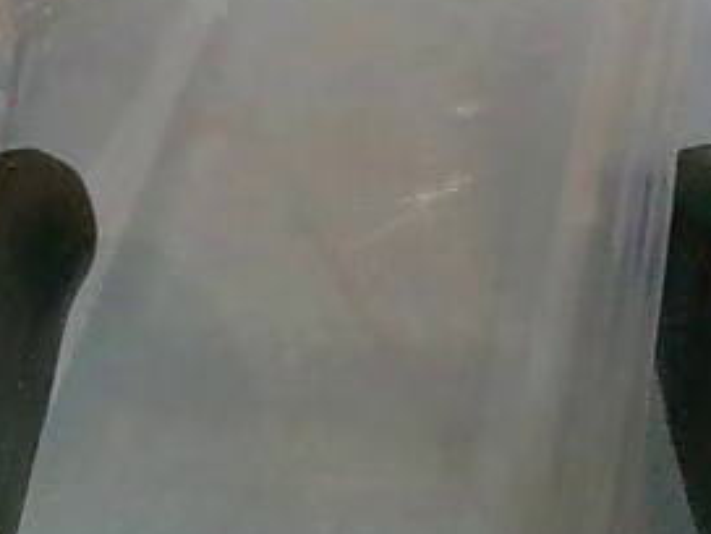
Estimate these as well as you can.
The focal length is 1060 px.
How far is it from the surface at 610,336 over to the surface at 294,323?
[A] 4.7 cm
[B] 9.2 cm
A
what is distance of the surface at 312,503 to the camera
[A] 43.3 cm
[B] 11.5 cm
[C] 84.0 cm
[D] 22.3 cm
B
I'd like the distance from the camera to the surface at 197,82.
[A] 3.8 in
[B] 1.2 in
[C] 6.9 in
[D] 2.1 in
C
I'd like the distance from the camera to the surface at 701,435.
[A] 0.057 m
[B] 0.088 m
B
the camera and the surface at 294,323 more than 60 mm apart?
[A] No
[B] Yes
B
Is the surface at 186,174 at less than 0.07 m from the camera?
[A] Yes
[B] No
B
